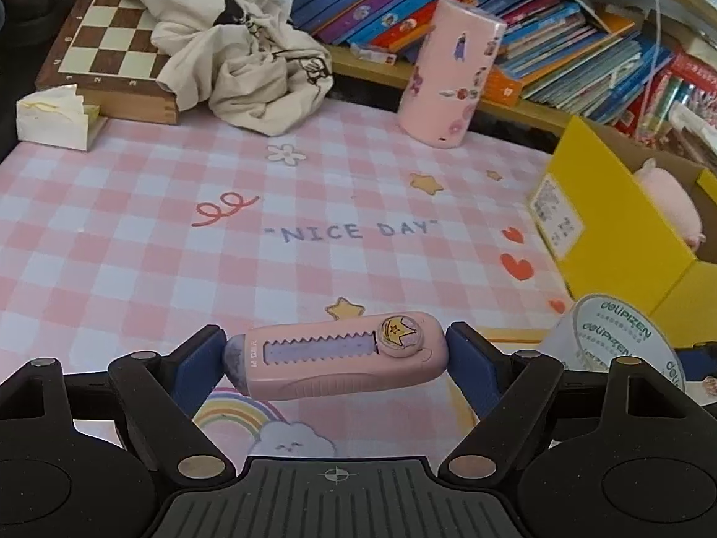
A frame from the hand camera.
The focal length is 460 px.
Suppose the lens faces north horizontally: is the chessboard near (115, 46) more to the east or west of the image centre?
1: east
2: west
2
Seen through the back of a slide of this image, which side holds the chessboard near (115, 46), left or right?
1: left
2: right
2
